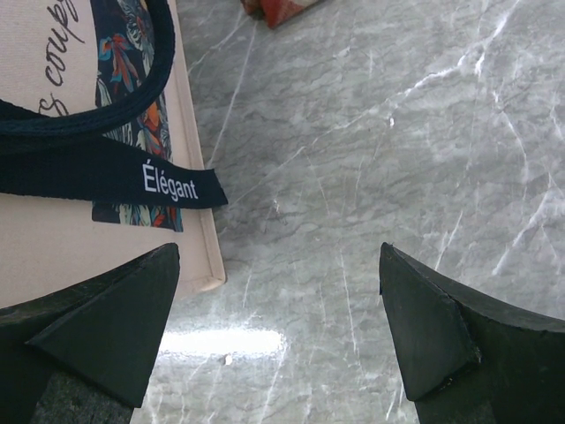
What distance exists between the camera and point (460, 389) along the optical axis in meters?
0.08

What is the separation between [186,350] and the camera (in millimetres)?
327

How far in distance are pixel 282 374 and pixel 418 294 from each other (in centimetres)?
24.3

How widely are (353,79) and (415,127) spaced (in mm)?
74

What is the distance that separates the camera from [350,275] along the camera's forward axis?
30.8cm

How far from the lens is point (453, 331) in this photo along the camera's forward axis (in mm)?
81

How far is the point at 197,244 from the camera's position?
312 millimetres

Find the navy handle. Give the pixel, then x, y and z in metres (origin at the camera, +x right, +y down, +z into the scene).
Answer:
(105, 172), at (-0.100, -0.020, 0.189)

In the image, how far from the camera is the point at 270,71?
1.131 feet

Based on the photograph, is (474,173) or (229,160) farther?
(229,160)

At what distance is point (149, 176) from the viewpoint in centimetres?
23.1

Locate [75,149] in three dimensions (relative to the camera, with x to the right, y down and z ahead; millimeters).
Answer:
(-105, -29, 169)

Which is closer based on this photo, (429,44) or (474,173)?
(474,173)

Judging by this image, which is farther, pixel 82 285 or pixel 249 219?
pixel 249 219

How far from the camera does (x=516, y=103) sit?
0.985ft

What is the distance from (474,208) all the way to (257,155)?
200 mm

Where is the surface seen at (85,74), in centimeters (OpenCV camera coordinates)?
(-11.3, -7.5, 19.1)

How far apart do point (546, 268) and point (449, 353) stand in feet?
0.86
